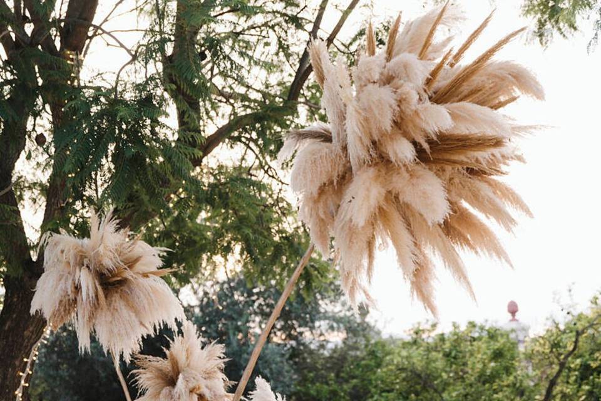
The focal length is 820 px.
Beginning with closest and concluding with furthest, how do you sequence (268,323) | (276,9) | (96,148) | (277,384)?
(268,323)
(96,148)
(276,9)
(277,384)

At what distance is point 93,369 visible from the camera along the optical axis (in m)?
11.1

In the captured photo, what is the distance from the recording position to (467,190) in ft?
7.77

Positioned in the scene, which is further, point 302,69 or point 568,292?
point 568,292

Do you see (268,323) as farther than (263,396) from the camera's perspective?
No

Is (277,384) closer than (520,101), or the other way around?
(520,101)

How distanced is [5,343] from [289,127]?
103 inches

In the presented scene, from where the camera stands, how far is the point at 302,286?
727 centimetres

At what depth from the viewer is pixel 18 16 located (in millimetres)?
5301

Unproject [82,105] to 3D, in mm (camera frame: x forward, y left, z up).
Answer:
(4199, 1120, 487)

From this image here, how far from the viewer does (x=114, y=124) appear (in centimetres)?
413

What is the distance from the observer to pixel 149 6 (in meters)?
6.35

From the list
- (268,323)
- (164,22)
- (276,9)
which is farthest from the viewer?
(276,9)

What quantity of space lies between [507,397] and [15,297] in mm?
5913

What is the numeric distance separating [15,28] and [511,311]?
998 centimetres

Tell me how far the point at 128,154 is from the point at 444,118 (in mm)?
2231

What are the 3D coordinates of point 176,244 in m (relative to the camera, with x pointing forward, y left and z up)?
(6.81, 1.03, -0.37)

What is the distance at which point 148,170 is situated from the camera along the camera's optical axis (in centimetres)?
434

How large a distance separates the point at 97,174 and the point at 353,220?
2.51 m

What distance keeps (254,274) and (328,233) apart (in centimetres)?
456

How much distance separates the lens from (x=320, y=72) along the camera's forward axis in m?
2.45

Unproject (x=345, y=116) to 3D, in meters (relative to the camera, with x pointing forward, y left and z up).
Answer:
(2.37, -0.13, 0.24)

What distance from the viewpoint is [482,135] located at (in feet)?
7.42
